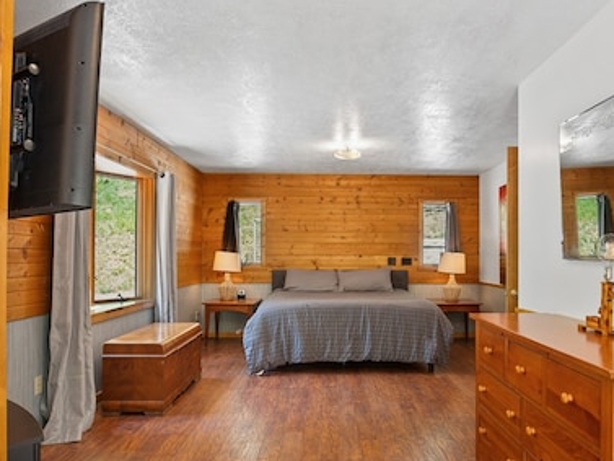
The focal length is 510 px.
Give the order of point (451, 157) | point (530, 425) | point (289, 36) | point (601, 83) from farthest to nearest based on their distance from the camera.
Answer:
point (451, 157) > point (289, 36) > point (601, 83) > point (530, 425)

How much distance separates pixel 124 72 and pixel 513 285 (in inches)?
127

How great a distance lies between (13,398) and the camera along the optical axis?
303 centimetres

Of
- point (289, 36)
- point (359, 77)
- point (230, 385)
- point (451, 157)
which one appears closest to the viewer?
point (289, 36)

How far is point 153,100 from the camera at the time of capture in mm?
3857

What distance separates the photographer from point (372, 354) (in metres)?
4.70

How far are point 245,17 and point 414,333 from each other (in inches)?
128

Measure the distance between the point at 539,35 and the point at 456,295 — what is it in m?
4.77

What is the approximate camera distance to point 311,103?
3824mm

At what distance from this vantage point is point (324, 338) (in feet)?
15.6

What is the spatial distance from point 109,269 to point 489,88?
360cm

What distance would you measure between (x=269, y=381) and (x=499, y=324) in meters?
2.68

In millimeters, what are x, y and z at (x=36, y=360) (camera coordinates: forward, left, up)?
(3287, 1698, -833)

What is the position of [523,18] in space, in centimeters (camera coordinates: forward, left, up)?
(235, -101, 98)

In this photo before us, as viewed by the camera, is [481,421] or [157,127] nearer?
[481,421]

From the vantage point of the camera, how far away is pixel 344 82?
11.0 ft

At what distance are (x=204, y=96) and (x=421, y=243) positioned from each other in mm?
4198

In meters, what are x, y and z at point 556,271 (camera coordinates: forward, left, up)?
(2.63, -1.36, -0.22)

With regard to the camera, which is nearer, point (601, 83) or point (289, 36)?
point (601, 83)

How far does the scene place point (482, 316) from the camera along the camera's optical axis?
2.47 m

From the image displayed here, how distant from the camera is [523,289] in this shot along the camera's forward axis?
3.04m

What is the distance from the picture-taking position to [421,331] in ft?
15.4

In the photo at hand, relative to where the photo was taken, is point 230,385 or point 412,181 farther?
point 412,181
